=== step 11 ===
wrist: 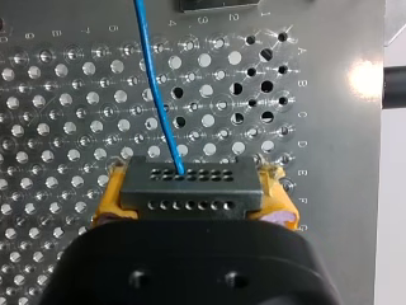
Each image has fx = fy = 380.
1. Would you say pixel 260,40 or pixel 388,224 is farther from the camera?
pixel 388,224
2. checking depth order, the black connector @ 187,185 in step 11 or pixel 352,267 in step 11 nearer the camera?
the black connector @ 187,185 in step 11
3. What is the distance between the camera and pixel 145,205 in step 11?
11.3 cm
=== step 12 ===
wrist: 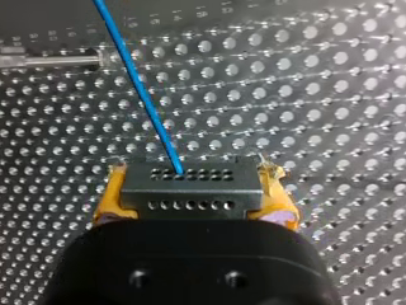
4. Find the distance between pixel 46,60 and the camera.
28.1 cm
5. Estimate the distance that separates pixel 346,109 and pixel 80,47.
23.3 cm
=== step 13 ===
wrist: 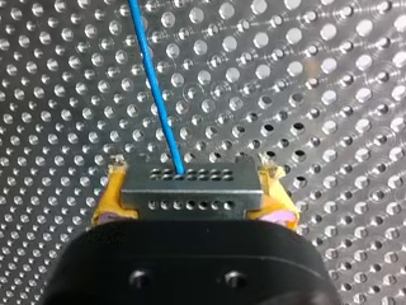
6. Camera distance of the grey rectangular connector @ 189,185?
11.4 cm
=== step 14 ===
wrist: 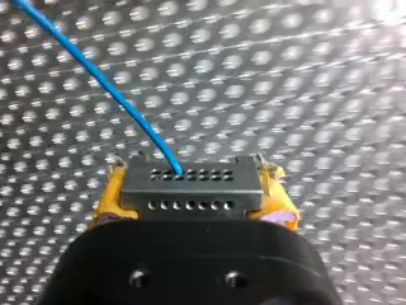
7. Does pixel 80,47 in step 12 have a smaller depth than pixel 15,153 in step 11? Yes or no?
no
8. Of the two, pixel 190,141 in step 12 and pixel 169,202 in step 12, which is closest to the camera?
pixel 169,202 in step 12
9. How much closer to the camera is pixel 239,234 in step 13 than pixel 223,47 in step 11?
17.5 cm
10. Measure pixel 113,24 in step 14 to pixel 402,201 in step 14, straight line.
24.2 cm
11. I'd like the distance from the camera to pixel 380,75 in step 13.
23.7 cm
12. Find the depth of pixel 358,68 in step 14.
25.7 cm
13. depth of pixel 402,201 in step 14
28.1 cm
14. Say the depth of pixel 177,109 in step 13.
28.1 cm
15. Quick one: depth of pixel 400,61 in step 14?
25.2 cm
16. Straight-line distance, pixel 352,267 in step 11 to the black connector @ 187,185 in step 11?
23.5 cm
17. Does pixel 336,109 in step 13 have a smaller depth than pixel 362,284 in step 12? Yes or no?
yes
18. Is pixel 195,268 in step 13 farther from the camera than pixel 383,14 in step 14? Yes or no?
no
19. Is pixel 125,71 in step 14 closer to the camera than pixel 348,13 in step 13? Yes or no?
no
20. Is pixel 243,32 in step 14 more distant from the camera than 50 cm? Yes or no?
no
